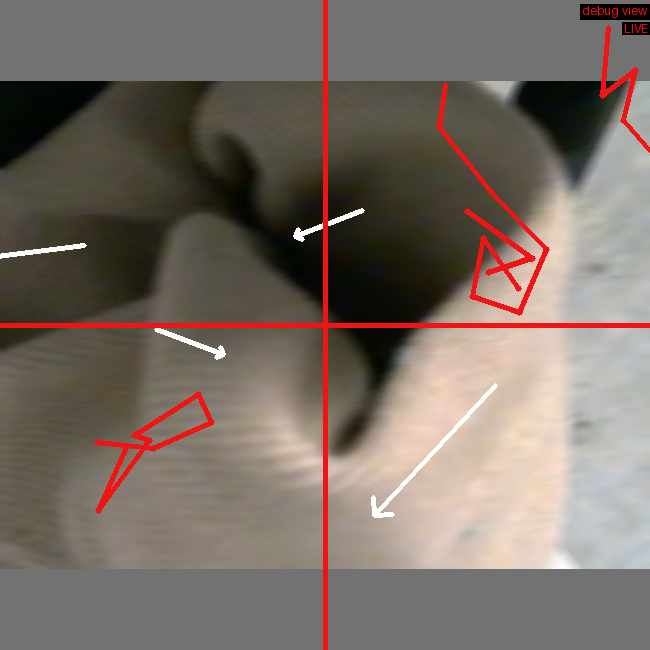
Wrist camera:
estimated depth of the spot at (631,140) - 24 inches
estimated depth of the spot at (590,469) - 24 inches
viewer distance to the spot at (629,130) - 24 inches
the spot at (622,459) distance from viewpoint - 24 inches
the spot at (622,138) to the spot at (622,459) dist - 10 inches
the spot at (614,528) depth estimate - 24 inches
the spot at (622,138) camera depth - 24 inches
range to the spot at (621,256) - 24 inches
